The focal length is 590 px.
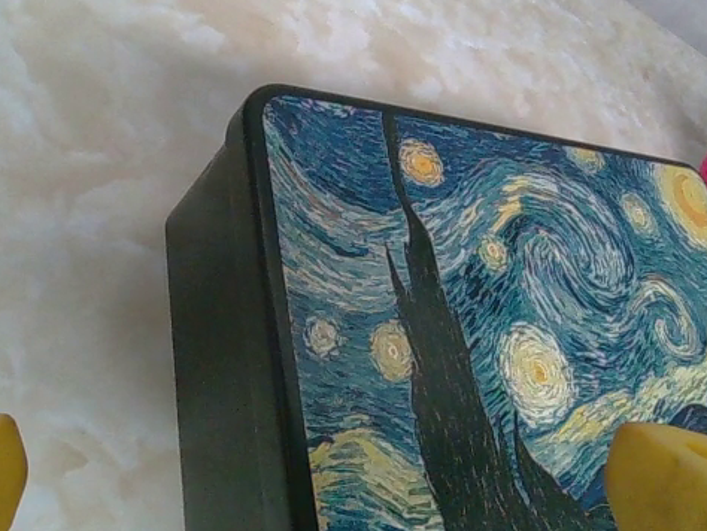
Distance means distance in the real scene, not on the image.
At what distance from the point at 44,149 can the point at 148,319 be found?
2.92 inches

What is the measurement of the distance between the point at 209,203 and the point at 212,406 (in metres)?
0.06

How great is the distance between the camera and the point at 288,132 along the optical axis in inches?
6.40

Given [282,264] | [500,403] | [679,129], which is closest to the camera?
[282,264]

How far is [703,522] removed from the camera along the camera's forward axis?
0.256ft

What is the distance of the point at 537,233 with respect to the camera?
20.8cm

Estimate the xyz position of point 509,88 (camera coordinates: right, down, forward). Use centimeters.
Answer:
(10.1, -11.5, 38.4)

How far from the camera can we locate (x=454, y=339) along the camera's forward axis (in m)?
0.17

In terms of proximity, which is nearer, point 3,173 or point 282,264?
point 282,264

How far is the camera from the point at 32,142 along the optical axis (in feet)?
0.67

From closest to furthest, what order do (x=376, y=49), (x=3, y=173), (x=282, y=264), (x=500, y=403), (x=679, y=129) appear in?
(x=282, y=264), (x=500, y=403), (x=3, y=173), (x=376, y=49), (x=679, y=129)

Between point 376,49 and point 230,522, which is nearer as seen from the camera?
point 230,522

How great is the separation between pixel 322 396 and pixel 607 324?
0.391ft

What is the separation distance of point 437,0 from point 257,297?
29.9cm

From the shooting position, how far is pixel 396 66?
12.97 inches

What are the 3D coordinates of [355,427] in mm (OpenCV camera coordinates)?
(0, 39, 145)

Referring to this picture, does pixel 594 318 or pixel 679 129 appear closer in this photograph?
pixel 594 318

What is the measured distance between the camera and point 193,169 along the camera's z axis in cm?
23.9

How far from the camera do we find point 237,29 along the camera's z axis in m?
0.28

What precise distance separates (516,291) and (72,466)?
15.2 centimetres

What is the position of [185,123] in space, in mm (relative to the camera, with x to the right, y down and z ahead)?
(-71, -61, 243)

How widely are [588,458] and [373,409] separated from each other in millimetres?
79

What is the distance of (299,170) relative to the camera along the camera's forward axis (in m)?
0.16
